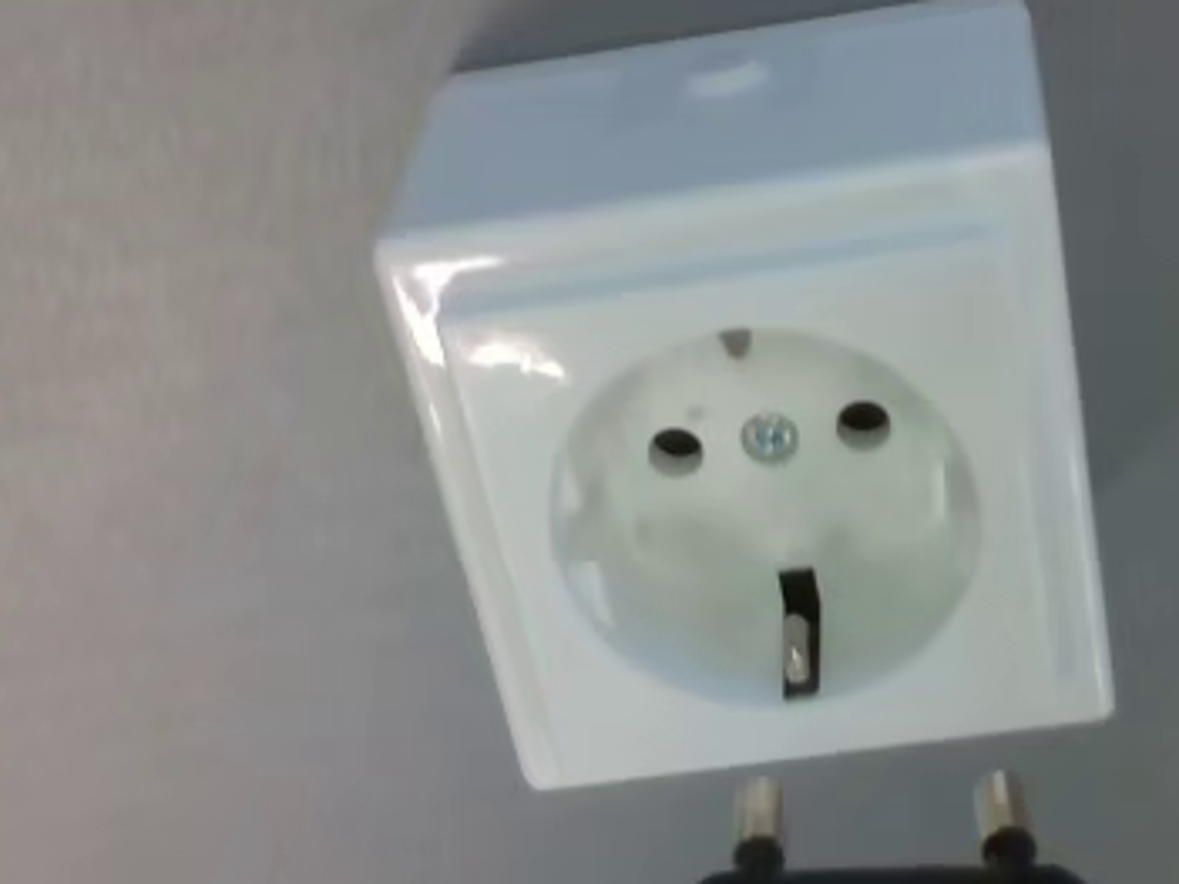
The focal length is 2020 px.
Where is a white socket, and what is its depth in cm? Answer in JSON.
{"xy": [737, 337], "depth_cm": 18.3}
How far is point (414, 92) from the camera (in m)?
0.220
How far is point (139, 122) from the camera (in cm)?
22.2
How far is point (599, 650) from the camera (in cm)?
19.6
